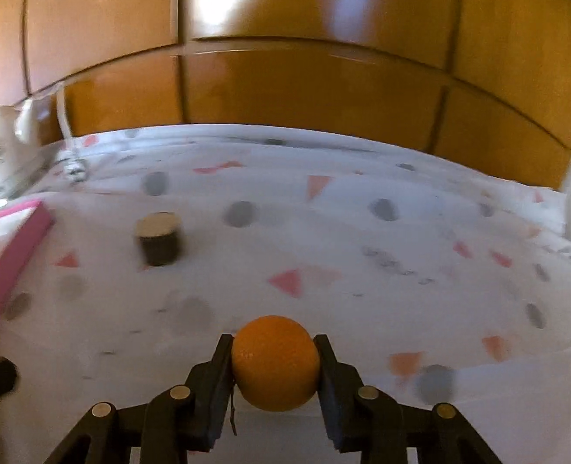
Question: Which is farther away in this picture, the spot at x=113, y=186 or the spot at x=344, y=392?
Answer: The spot at x=113, y=186.

Question: What depth would a depth sensor at the camera report for the spot at x=220, y=396? Roughly is fine.
Answer: 73 mm.

Question: Which has the larger depth value, the spot at x=263, y=280 or the spot at x=287, y=247?
Answer: The spot at x=287, y=247.

Question: Please compute the straight-line distance between the spot at x=263, y=280 and the spot at x=220, y=396. Roughly is fine.
Answer: 105 mm.

Question: closest to cam between the spot at x=363, y=255 and the spot at x=50, y=325?
Answer: The spot at x=50, y=325.

Question: How far from the spot at x=363, y=255 is the spot at x=287, y=247? Roughly is fine.
Answer: 60 mm.

